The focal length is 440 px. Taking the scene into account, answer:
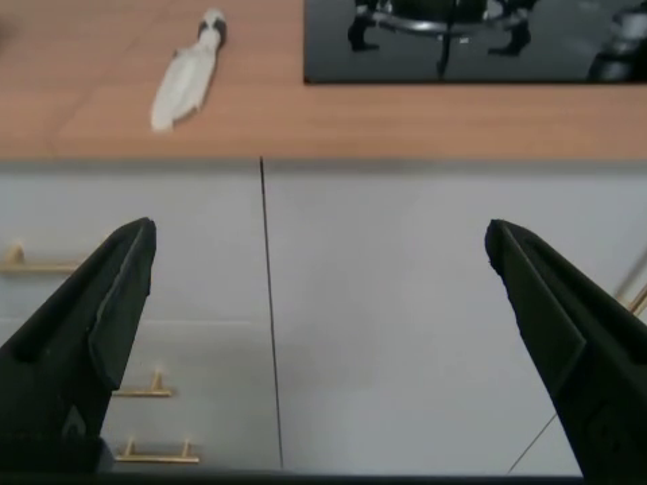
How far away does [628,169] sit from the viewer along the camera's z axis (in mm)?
392

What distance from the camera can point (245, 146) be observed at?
34.4cm

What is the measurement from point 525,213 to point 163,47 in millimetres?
401

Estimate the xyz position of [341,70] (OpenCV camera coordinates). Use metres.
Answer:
(0.017, -0.163, 0.418)

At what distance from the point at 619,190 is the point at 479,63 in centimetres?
17.4

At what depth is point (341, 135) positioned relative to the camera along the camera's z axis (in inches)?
13.86

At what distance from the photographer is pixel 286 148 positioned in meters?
0.35

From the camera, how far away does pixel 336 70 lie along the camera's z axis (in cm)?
41.7

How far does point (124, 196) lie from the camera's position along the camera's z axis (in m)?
0.41

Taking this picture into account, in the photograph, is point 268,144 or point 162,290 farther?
point 162,290

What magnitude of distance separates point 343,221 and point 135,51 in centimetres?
27.6

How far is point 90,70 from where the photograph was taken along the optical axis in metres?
0.41

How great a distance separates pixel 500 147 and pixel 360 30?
239 millimetres

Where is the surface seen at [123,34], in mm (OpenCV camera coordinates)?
(-225, -235, 477)

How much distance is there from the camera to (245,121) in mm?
356

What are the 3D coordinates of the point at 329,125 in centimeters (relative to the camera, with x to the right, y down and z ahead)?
(0.4, -9.5, 35.9)

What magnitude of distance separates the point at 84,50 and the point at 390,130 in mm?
330

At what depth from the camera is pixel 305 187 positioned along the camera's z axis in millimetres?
408

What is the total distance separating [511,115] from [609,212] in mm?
141
